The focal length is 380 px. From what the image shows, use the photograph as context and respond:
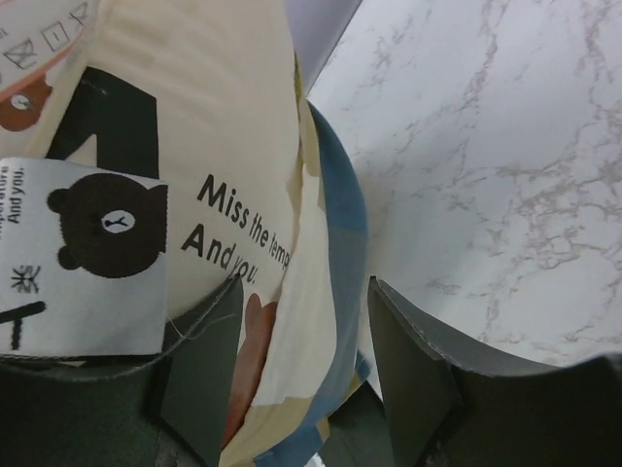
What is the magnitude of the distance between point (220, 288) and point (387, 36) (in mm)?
522

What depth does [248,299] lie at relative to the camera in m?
0.163

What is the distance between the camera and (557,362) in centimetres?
33.9

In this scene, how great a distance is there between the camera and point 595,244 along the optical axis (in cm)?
33.4

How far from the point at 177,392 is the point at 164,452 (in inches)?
0.43

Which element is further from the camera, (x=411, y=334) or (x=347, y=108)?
(x=347, y=108)

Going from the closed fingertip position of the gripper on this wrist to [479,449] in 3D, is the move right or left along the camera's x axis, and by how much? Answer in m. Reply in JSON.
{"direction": "right", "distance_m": 0.029}

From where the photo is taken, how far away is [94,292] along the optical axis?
0.084 m

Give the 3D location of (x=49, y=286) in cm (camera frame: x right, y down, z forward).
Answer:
(-5.6, 1.1, 8.0)

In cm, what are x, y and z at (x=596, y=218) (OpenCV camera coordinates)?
(25.7, -1.4, 33.6)

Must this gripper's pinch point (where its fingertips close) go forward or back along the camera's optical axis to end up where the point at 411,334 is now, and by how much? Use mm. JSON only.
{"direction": "back", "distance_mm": 58}

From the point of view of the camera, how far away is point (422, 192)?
460mm

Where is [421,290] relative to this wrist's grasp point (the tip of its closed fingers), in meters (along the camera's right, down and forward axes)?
(0.132, 0.044, 0.292)

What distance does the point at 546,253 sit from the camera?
0.359 meters

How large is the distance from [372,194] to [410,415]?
435mm

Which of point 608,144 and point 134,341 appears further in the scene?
point 608,144

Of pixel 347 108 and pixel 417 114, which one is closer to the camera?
pixel 417 114

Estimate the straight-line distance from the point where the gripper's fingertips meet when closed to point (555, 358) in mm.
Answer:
309

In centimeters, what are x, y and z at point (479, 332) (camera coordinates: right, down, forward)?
(17.5, 10.1, 38.9)

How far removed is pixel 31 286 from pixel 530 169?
1.376 feet

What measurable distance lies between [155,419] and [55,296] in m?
0.036

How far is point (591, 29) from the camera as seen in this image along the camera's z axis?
1.193ft

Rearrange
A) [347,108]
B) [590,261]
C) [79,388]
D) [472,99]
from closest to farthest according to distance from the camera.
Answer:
[79,388]
[590,261]
[472,99]
[347,108]

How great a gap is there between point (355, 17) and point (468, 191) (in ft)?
1.159

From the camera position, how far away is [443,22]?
1.567ft

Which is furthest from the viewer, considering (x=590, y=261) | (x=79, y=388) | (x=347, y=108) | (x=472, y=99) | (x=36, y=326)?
(x=347, y=108)

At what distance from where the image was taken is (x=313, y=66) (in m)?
0.652
